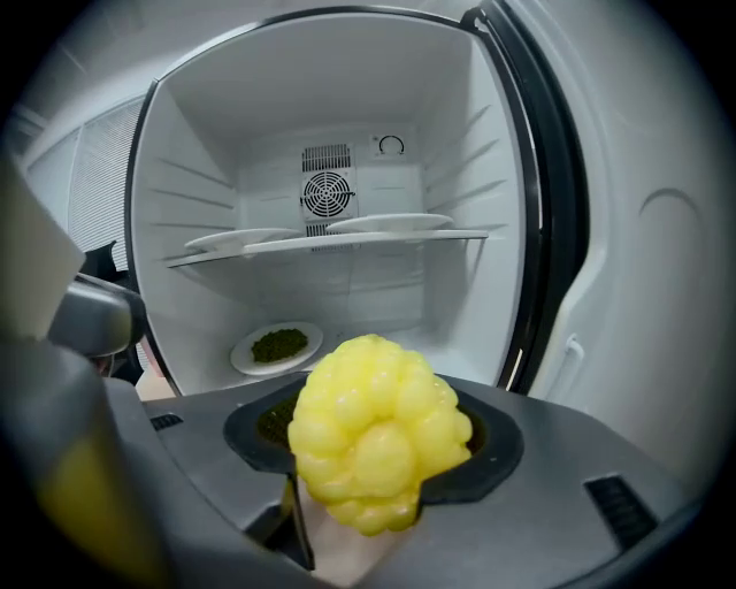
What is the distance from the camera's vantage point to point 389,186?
0.280 m

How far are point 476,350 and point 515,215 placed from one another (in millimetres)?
150

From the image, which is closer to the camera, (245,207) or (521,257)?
(521,257)

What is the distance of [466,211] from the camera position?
0.176 meters

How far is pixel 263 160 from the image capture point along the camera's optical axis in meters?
0.252

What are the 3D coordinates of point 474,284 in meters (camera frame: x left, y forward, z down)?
(-0.120, 0.180, -0.007)

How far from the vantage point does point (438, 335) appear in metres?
0.267

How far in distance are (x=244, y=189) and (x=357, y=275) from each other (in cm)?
27.4

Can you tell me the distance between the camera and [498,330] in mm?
146

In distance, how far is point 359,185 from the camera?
27.8cm

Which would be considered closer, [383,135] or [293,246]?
[293,246]

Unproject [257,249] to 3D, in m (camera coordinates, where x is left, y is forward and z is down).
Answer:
(0.100, 0.137, -0.037)

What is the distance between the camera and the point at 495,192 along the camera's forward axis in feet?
0.421

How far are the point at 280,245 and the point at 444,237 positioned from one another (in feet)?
0.492

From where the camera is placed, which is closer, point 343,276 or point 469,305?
point 469,305

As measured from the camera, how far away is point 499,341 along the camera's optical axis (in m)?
0.145

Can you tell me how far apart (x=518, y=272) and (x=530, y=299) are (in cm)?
2.5

